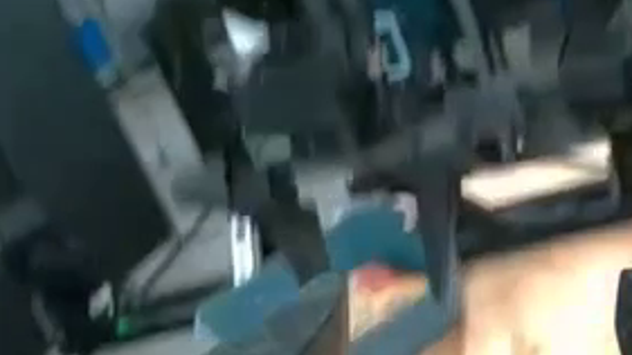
Need depth of the point at (345,248) from the camera. Round it.
66 cm
How far is the point at (417,117) from where the picture was taken? Round it.
36 cm
Determine the additional camera distance of the point at (540,266) over the point at (522,106). Round it.
28 cm
Tell me the distance from the viewpoint to the point at (12,308). Round it.
308 cm
Which has the larger depth value, the point at (221,340) or the point at (10,39)?
the point at (10,39)
What's the spatial distance between the point at (221,340) and the point at (540,266)? Round it.
28 cm
